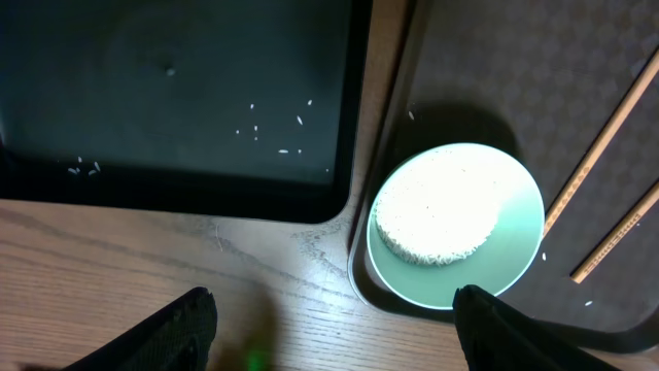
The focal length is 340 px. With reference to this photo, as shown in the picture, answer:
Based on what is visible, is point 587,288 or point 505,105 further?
point 587,288

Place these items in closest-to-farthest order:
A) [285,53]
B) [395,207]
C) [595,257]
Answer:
1. [285,53]
2. [395,207]
3. [595,257]

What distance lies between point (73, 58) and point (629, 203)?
0.432 metres

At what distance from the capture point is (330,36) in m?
0.228

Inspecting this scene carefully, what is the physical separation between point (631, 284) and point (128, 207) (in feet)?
1.360

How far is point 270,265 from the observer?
0.914 ft

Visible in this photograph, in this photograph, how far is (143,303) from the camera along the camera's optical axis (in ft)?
0.936

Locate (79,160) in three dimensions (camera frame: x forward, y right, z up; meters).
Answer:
(0.248, -0.189, 0.020)

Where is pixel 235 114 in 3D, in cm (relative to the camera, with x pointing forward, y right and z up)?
(24.2, -7.0, 5.2)

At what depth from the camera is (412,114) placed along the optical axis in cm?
24.4

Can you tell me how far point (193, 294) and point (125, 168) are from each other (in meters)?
0.203

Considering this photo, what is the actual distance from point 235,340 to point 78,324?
0.448 ft

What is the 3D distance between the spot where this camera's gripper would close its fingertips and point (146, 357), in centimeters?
4.6

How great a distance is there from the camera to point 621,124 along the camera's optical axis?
24.8cm

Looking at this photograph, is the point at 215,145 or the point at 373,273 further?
the point at 373,273

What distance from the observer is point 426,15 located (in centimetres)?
22.6

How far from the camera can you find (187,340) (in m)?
0.086

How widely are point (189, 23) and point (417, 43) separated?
15.6 cm

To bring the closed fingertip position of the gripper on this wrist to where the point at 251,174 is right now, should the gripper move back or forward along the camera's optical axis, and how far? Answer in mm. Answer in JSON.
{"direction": "forward", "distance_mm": 159}

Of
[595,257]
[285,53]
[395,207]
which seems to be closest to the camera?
[285,53]

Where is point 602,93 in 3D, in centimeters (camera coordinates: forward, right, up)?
(24.2, 19.8, 6.8)

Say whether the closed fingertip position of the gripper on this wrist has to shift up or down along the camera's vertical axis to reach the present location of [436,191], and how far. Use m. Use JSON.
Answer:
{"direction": "up", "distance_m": 0.030}

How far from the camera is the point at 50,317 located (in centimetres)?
28.7

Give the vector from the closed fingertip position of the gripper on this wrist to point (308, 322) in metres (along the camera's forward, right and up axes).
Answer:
(0.199, -0.020, -0.086)

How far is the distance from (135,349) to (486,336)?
0.075 m

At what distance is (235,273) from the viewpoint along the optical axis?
0.280 m

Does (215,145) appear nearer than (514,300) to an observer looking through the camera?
Yes
